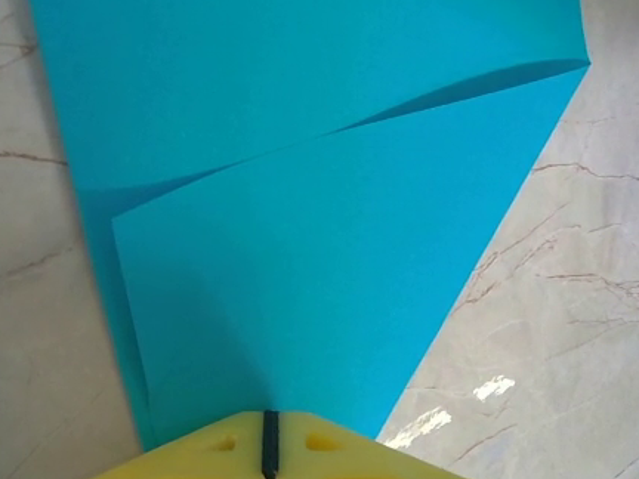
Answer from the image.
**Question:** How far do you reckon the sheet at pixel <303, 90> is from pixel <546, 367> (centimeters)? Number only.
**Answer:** 9.0

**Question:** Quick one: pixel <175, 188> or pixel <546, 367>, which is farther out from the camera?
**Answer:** pixel <546, 367>

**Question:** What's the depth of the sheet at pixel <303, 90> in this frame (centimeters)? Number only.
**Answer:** 8.4

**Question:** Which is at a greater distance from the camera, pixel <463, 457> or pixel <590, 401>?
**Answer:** pixel <590, 401>

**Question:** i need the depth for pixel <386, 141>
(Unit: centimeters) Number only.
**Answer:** 9.4

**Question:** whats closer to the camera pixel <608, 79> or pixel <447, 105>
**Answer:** pixel <447, 105>

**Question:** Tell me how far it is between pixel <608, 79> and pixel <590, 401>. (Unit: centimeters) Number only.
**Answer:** 7.8

